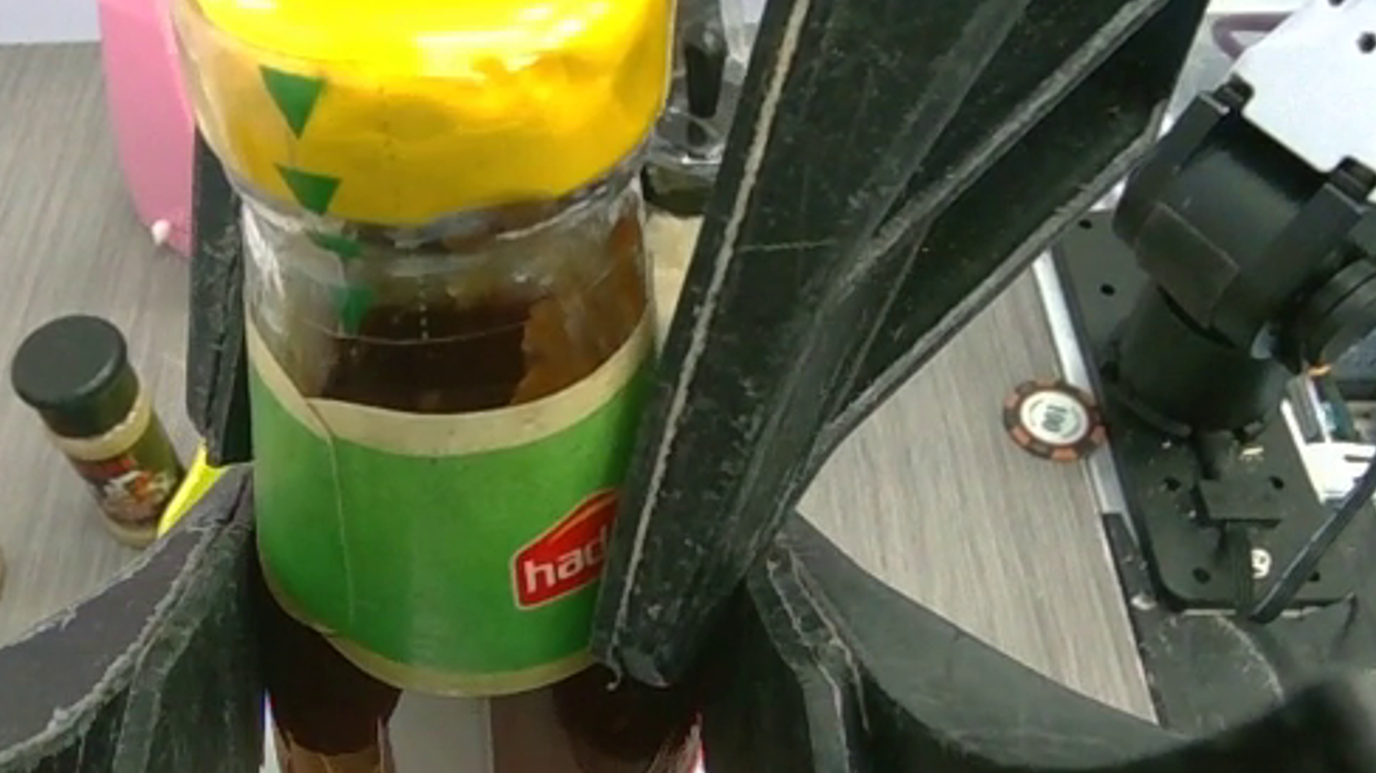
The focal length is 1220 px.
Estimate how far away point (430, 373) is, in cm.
8.9
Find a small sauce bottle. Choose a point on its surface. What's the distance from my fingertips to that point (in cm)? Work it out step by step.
Where the fingertips would meet: pixel (503, 501), depth ≈ 14.9 cm
Small sauce bottle: pixel (77, 382), depth ≈ 42.2 cm
Forward = object depth - fingertip depth = 42.2 - 14.9 = 27.3 cm
Right of the fingertips ≈ -15.4 cm
Down from the fingertips ≈ -0.7 cm
Distance = √(forward² + right² + down²) = √(27.3² + (-15.4)² + (-0.7)²) = 31.4 cm
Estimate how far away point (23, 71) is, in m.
0.69
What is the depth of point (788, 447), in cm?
9.7
